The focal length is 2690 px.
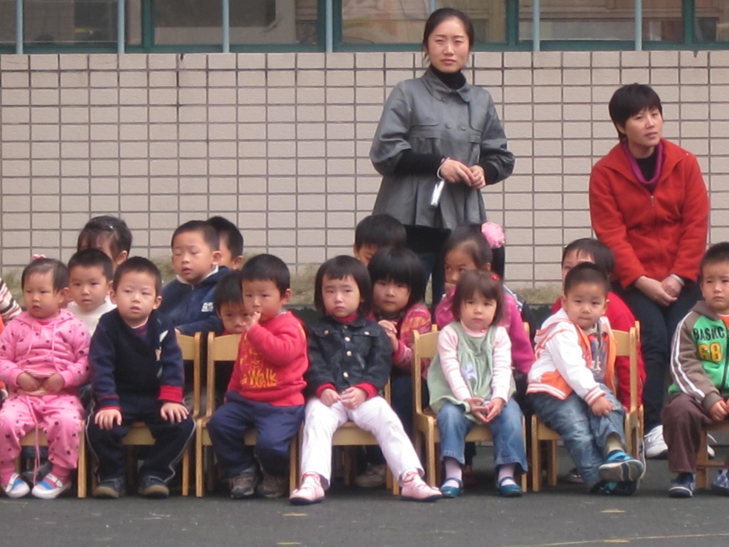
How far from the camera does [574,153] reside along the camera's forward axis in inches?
691

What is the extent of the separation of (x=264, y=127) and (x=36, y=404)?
5983mm

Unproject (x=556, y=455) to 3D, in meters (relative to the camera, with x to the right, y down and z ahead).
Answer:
(0.89, 0.85, 12.55)

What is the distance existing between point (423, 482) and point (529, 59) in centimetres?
644

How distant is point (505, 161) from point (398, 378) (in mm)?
1496

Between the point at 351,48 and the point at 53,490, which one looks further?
the point at 351,48

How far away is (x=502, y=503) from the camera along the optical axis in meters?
11.5

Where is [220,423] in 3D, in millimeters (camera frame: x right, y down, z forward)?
(-630, 658, 11787)

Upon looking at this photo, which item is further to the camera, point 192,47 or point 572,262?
point 192,47

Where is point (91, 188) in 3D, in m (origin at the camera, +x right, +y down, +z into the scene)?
(-1.80, -0.56, 17.72)

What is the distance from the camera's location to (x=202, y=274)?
13.0 m

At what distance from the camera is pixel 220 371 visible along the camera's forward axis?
1275 cm

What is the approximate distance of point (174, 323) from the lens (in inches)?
508

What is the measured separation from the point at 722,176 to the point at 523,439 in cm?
609

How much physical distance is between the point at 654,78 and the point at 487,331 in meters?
5.60

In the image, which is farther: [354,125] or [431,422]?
[354,125]

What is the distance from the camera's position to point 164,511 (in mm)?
11199

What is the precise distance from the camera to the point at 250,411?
1185cm

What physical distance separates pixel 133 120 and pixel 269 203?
1.05 meters

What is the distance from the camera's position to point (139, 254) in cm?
1767

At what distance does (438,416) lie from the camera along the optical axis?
11.9 meters
